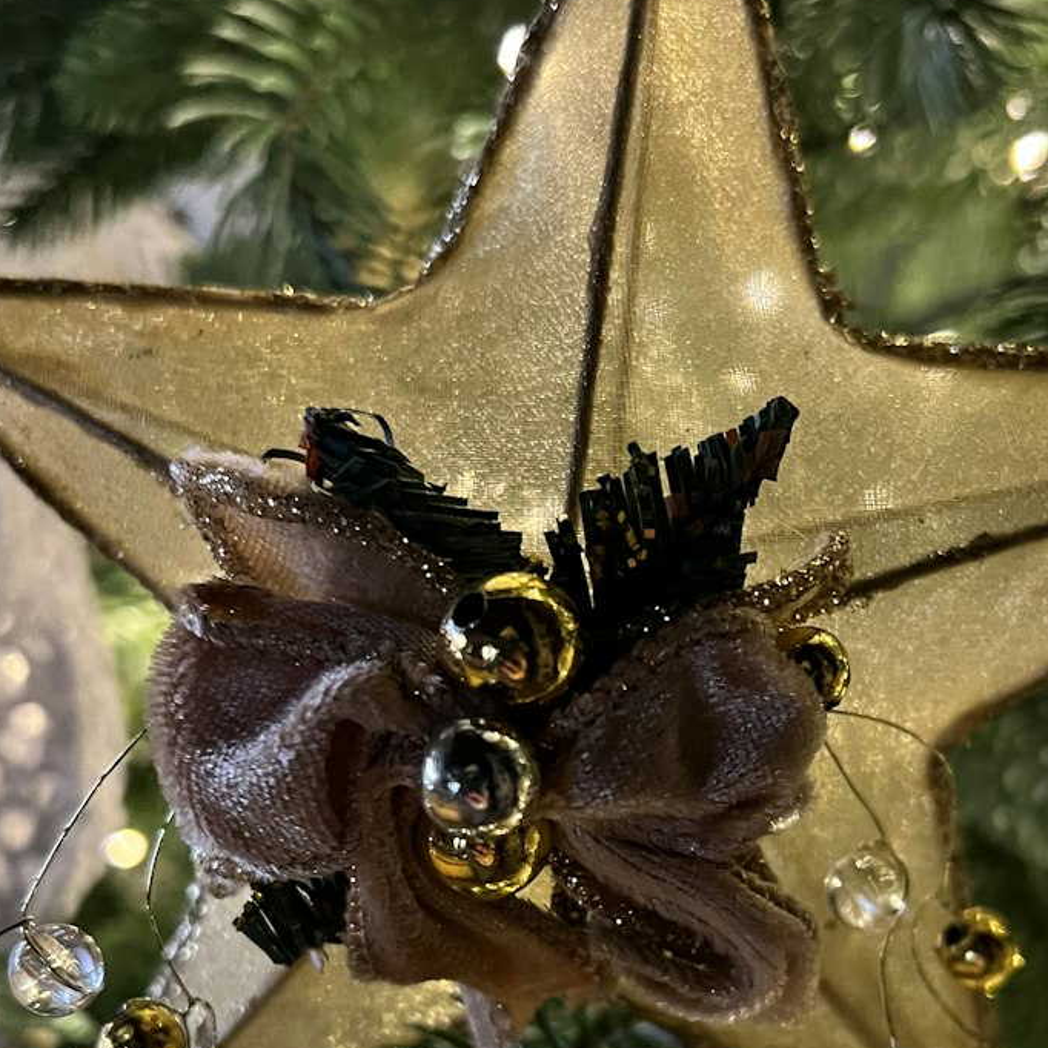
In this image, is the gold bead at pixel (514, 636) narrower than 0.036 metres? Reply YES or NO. YES
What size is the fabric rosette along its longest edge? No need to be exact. 0.08 metres
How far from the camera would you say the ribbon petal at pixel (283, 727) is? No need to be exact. 0.25 metres
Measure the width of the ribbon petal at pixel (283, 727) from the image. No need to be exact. 0.03 metres
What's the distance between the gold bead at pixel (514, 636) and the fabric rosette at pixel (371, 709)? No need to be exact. 0.02 metres
